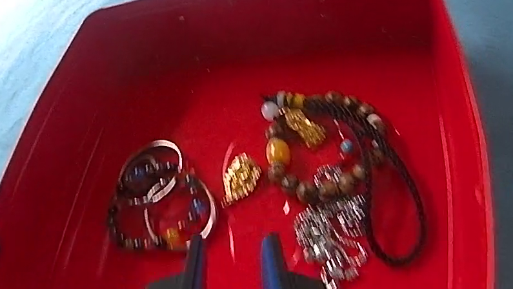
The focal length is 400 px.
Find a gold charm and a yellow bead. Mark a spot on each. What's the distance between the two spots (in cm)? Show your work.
Gold charm: at (244, 171), depth ≈ 23.0 cm
Yellow bead: at (280, 154), depth ≈ 22.3 cm
Difference across the image ≈ 2.3 cm
Depth difference = 23.0 - 22.3 = 0.7 cm
Distance = sqrt(difference across the image^2 + depth difference^2) = sqrt(2.3^2 + 0.7^2) = 2.4 cm
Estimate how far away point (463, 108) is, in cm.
15.2
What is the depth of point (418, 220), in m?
0.183
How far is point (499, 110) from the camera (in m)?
0.196
